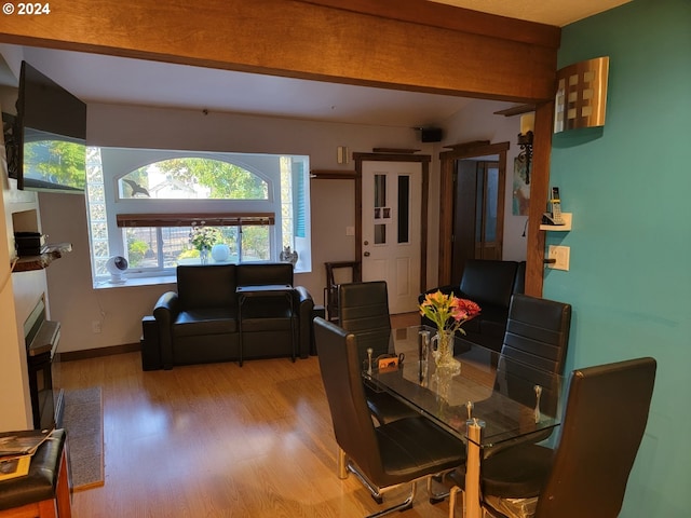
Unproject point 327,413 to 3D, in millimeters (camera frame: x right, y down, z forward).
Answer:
(-131, 1137, 3289)

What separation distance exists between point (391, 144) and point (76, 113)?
3.67 meters

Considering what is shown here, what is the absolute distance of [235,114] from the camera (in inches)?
191

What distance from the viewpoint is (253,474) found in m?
2.55

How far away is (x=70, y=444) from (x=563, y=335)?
9.86ft

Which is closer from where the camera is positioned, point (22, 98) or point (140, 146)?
point (22, 98)

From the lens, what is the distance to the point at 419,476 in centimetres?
183

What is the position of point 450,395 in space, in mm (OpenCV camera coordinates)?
(486, 630, 2068)

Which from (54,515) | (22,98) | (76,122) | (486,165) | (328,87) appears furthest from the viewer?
(486,165)

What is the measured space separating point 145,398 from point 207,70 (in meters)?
2.77

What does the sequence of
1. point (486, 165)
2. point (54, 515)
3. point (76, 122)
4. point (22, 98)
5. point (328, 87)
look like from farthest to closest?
point (486, 165) > point (328, 87) > point (76, 122) > point (22, 98) > point (54, 515)

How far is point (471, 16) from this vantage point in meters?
2.01

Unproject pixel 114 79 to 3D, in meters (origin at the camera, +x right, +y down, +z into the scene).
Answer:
(-1.98, -1.54, 3.85)

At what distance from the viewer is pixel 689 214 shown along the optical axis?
1.79m

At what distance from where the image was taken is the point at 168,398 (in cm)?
355

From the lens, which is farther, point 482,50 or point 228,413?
point 228,413

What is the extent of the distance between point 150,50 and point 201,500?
2.13 metres

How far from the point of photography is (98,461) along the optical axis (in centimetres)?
266

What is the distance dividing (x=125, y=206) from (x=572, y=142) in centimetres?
429

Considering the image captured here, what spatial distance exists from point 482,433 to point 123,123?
427cm

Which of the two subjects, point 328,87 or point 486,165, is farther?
point 486,165

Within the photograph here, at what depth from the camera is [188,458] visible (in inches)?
107

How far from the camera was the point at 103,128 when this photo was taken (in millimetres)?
4297
